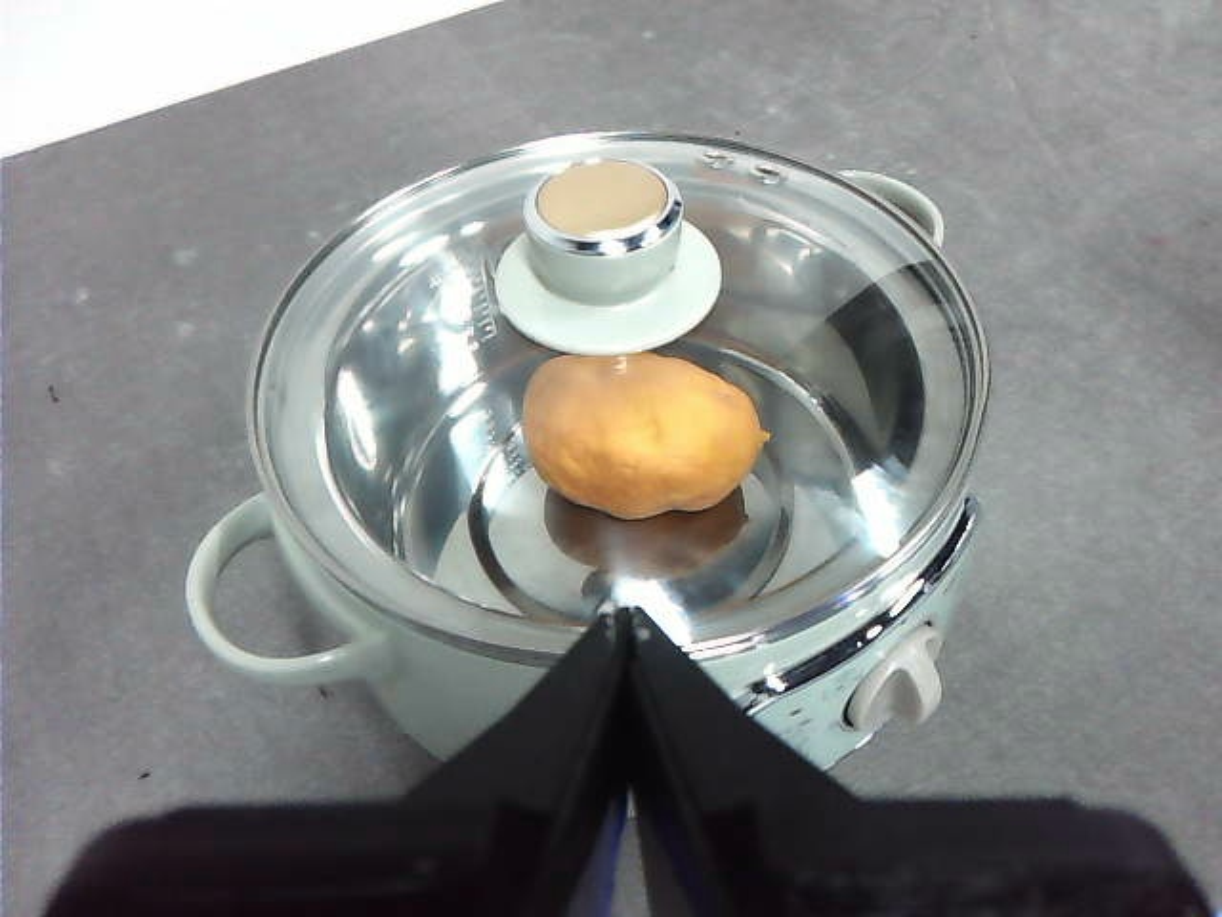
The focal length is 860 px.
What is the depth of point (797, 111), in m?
0.62
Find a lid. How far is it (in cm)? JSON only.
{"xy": [802, 365], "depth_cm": 36.8}
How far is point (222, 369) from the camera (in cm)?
49.4
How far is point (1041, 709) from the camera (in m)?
0.35
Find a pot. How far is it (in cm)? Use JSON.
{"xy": [459, 692], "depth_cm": 25.4}
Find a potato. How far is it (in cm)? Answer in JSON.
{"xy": [640, 436], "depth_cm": 31.6}
